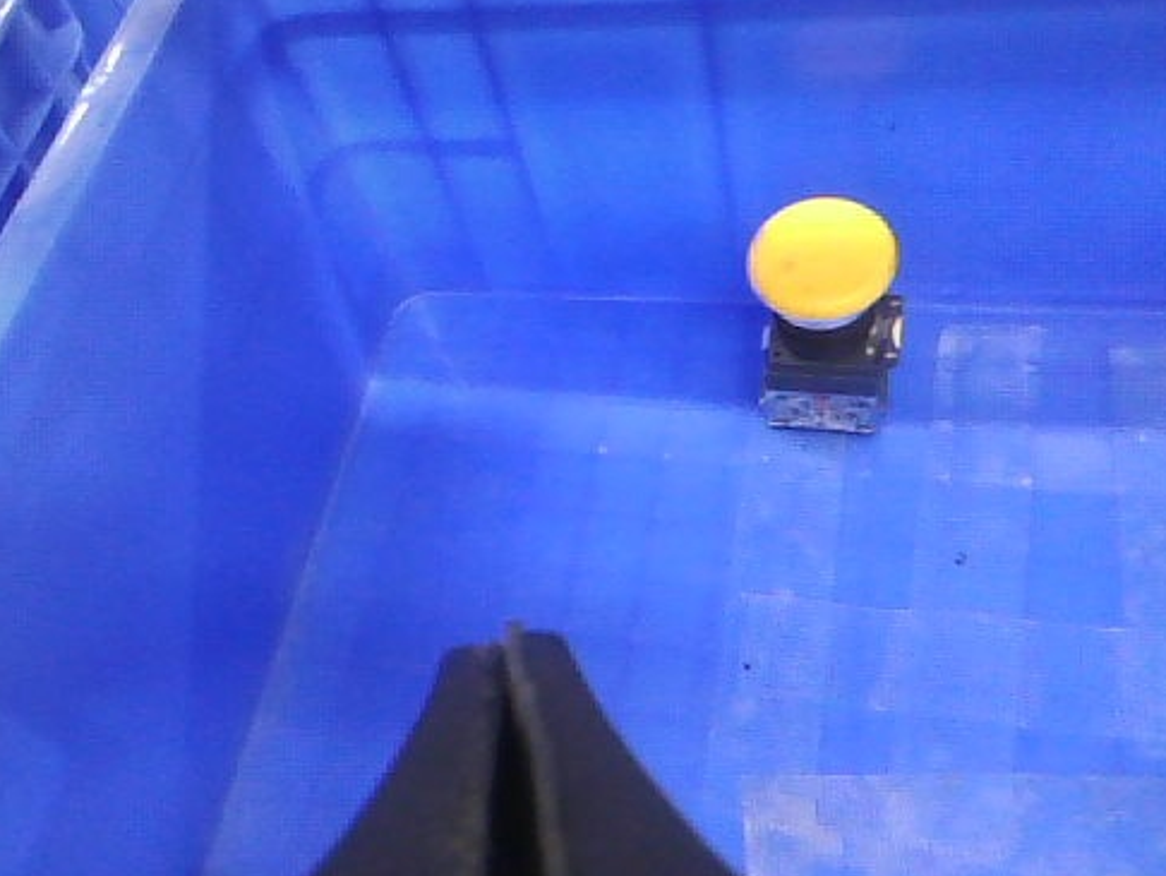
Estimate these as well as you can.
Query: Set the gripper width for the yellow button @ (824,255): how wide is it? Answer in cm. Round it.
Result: 4
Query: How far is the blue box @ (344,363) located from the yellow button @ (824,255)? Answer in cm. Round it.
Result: 17
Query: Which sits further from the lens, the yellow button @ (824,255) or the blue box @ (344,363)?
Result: blue box
